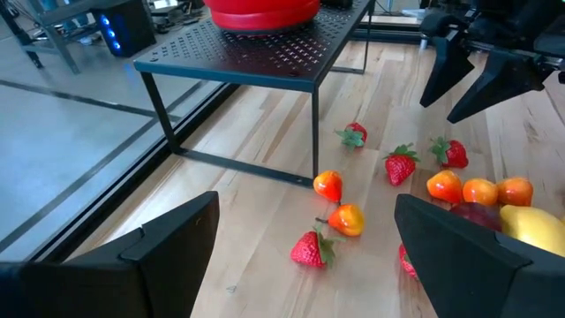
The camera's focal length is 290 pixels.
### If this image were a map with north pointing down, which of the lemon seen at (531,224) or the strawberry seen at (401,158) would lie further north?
The lemon.

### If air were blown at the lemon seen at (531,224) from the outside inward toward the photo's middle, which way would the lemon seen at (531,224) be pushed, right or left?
Left.

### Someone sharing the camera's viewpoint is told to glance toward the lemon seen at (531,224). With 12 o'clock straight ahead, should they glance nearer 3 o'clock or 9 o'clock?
3 o'clock.

